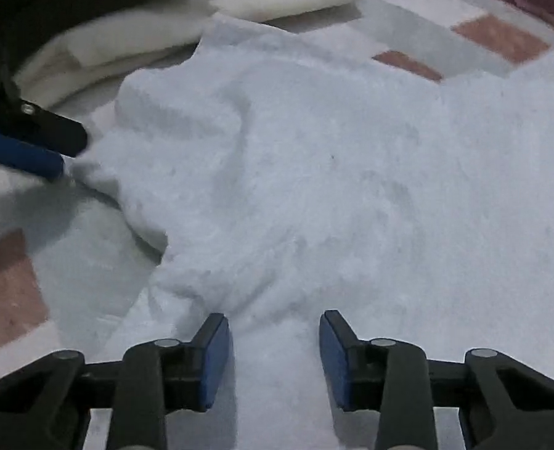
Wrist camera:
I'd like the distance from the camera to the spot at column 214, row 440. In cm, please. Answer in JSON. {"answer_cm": 13.1}
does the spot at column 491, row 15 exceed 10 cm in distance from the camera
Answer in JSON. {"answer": true}
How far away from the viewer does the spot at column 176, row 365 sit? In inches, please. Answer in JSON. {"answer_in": 3.8}
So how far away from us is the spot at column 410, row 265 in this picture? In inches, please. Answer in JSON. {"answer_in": 6.8}
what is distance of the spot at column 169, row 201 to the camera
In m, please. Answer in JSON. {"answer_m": 0.184}
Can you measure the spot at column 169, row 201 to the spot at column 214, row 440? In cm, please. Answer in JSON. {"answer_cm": 9.6}
